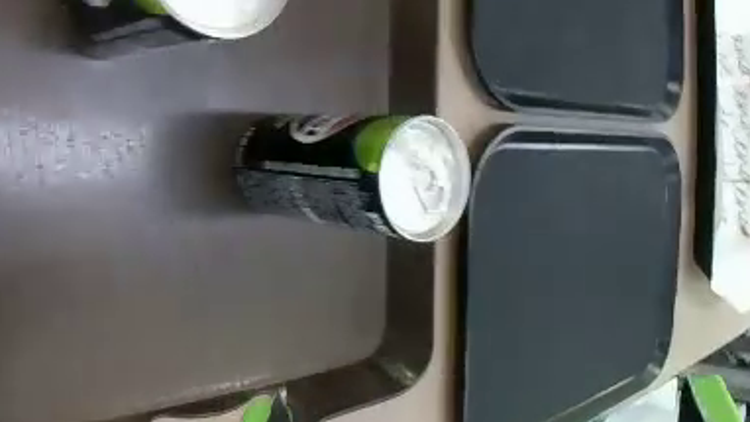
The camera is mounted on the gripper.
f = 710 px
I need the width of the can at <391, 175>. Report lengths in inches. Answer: about 1.8 in
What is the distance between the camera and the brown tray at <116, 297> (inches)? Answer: about 12.0 in
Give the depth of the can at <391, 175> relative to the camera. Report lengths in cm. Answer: about 27.6 cm
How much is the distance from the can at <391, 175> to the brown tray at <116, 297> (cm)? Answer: about 14.9 cm
